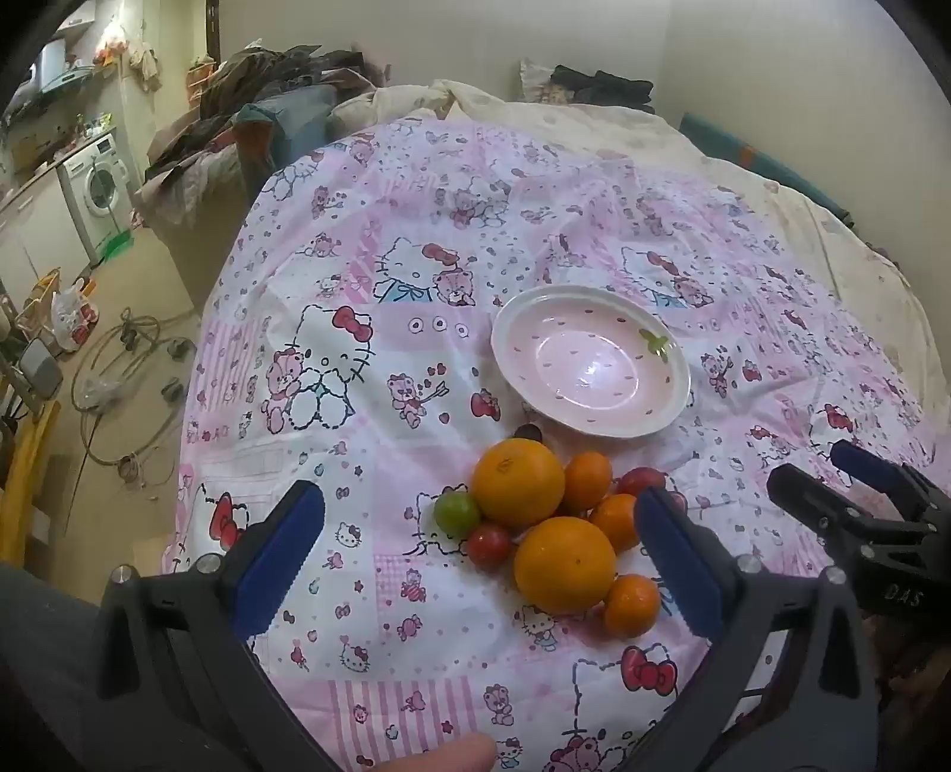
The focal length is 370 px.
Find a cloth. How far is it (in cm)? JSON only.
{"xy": [391, 647], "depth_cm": 16.7}
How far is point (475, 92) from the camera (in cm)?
81.5
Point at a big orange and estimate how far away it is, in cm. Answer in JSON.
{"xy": [563, 559], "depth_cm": 18.7}
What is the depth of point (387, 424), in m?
0.274
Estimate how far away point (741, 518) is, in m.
0.231
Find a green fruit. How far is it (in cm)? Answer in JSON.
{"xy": [457, 513], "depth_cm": 22.3}
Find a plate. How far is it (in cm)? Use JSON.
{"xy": [582, 355], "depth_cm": 36.1}
